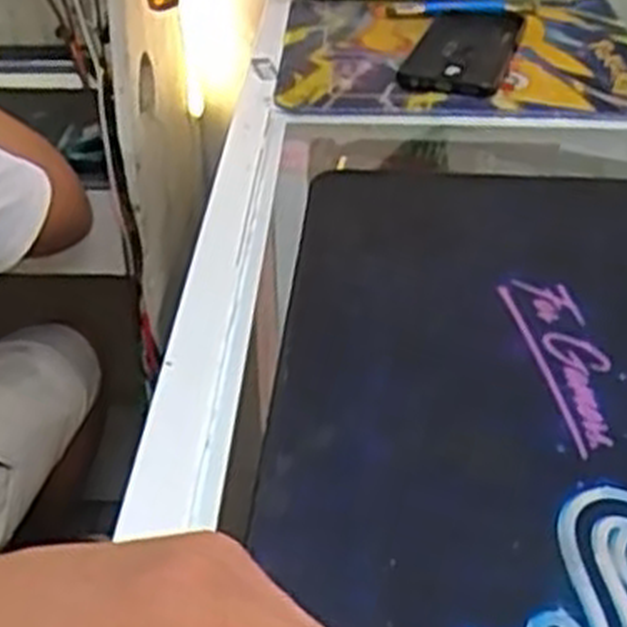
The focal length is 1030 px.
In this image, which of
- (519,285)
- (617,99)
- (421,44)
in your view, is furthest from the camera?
(421,44)

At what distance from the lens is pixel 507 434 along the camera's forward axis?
1.475 feet

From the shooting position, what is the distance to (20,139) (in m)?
1.186

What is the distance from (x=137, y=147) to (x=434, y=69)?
531mm

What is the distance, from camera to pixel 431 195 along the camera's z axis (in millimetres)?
625

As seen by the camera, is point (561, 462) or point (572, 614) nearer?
point (572, 614)

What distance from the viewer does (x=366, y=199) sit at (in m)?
0.617

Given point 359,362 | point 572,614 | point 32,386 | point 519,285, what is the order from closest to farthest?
point 572,614, point 359,362, point 519,285, point 32,386

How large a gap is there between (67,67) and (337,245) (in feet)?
3.372

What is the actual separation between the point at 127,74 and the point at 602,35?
0.567m

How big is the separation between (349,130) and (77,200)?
0.531 metres

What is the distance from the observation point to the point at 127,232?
126.3 centimetres

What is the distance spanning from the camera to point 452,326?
51.6 cm

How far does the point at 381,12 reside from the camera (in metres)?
0.889

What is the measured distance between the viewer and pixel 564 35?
0.863m

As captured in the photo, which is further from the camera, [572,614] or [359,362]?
[359,362]

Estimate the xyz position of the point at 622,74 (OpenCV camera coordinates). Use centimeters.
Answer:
(24.0, -18.5, 79.0)

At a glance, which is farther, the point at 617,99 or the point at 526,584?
the point at 617,99

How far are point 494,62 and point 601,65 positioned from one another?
0.087 metres

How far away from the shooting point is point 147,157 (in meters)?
1.318

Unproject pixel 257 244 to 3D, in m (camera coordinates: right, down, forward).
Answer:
(-0.032, -0.040, 0.602)

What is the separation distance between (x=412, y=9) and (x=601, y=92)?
0.707 ft

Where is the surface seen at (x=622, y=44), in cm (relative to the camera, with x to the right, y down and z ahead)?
(25.5, -22.2, 84.0)
